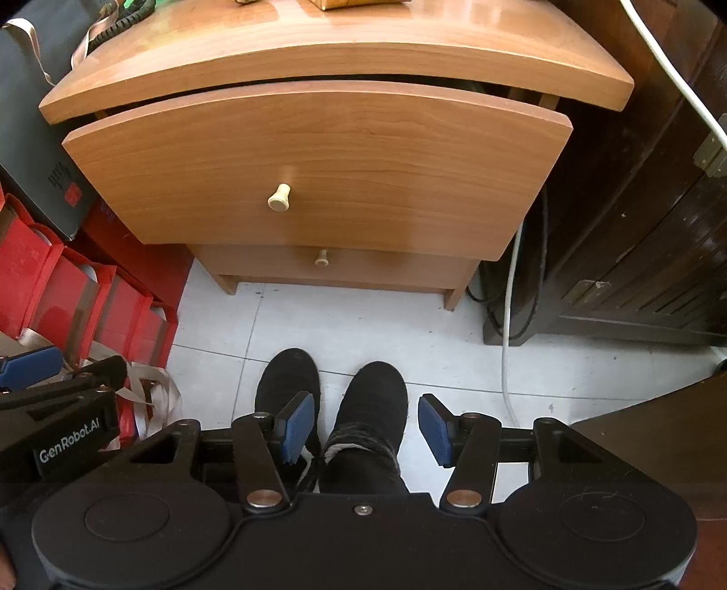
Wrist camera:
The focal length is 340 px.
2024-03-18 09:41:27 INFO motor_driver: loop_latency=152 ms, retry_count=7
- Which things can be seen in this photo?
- A wooden drawer unit, red boxes or bags with ribbon handles, a pair of dark shoes, a pale cable, dark wooden furniture and black gripper parts with blue pads.
- Estimate how far from the lens the pale knob at (278, 198) is. Reply in plain English.
- The camera is separated from the pale knob at (278, 198) by 8.0 inches.
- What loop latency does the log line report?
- 152 ms
- Between point (451, 146) and the pale knob at (278, 198), how far is it? Reply in plain English.
- The pale knob at (278, 198) and point (451, 146) are 4.5 inches apart.
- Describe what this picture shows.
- It is a view looking down past black gripper hardware at a wooden drawer unit with its upper drawer pulled out, with a person's dark shoes on the pale tiled floor and red items to the left.
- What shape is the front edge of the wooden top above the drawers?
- Gently curved
